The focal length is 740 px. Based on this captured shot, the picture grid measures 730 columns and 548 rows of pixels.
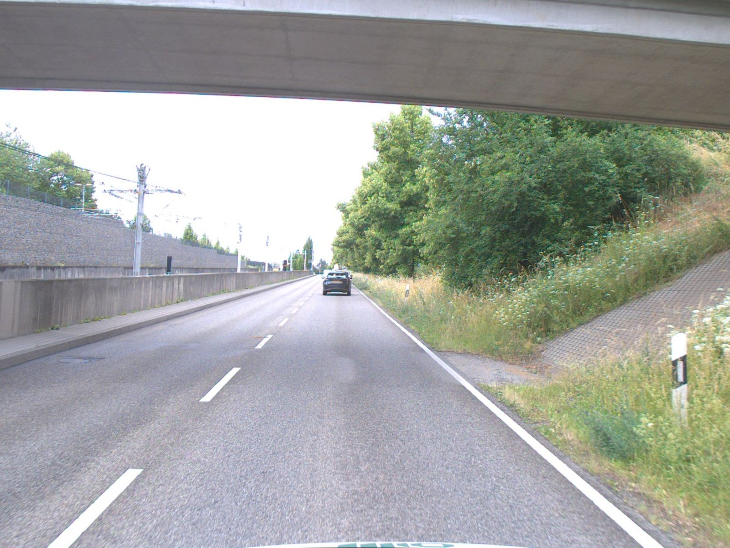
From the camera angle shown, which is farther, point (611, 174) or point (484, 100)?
point (611, 174)

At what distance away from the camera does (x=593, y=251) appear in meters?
18.7

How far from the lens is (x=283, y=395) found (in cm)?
911

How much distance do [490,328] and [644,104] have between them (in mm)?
5405

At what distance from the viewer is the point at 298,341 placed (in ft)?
52.7

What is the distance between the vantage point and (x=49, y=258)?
39.6 meters

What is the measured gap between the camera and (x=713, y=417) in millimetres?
6333

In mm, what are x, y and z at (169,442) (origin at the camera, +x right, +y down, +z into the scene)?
(-1747, 1430, 6556)

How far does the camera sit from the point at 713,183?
2075 centimetres

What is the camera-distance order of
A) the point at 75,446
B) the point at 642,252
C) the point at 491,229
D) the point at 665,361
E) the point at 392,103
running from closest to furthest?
the point at 75,446 < the point at 665,361 < the point at 392,103 < the point at 642,252 < the point at 491,229

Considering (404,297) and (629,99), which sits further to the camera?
(404,297)

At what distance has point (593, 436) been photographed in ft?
22.3

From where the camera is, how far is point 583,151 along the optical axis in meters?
19.8

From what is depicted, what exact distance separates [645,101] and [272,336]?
9261mm

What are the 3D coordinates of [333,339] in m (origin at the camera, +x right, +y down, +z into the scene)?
(-0.72, 1.42, 16.77)

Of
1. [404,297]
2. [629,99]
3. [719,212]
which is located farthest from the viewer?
[404,297]

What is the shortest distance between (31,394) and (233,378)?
2.67 metres

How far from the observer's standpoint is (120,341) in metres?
15.4

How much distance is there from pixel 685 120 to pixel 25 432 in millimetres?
13433

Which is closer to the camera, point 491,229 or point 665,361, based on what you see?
point 665,361

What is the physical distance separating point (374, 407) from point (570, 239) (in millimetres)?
13663

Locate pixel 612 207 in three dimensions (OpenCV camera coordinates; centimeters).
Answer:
(706, -180, 2105)

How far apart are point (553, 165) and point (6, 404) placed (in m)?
15.6
